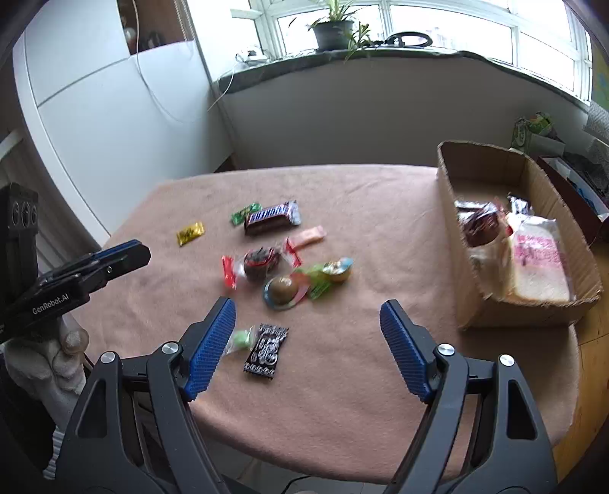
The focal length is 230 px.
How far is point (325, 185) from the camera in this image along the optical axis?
1.170ft

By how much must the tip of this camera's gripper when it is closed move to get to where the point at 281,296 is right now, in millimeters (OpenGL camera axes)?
(-24, -17, -94)

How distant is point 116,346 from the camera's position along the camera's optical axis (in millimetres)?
211

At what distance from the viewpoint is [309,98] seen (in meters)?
0.683

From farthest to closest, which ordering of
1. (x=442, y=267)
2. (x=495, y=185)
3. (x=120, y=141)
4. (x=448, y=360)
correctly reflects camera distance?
(x=120, y=141), (x=495, y=185), (x=442, y=267), (x=448, y=360)

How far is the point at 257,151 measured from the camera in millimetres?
886

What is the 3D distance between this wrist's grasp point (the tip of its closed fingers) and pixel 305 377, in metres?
0.088

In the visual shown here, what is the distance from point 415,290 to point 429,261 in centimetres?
4.1

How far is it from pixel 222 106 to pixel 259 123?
167 millimetres

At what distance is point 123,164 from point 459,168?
722mm

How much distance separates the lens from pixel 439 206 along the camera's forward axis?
277mm

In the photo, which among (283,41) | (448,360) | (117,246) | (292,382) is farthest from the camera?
(283,41)

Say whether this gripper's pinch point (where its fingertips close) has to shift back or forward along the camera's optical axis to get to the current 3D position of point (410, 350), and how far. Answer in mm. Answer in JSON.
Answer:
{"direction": "back", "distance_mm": 55}

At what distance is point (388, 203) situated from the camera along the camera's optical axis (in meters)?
0.301

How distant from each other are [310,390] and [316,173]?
32.3cm

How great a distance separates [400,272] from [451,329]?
0.080m

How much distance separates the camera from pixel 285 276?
234 millimetres

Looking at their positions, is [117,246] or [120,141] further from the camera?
[120,141]

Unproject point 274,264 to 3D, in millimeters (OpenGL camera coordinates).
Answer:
(-33, -26, -248)

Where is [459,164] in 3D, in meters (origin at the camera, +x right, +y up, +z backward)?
(0.234, 0.116, -0.288)

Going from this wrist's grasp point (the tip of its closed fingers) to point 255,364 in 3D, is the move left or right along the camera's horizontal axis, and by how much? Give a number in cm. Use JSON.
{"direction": "left", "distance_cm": 4.4}

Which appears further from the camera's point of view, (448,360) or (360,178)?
(360,178)

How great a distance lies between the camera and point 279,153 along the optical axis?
87.0cm

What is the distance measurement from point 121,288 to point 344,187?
0.390 meters

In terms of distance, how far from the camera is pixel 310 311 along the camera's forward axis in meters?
0.215

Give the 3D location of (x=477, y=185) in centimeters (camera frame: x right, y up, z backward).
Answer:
(26.5, 8.5, -28.4)

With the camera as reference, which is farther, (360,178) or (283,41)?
(283,41)
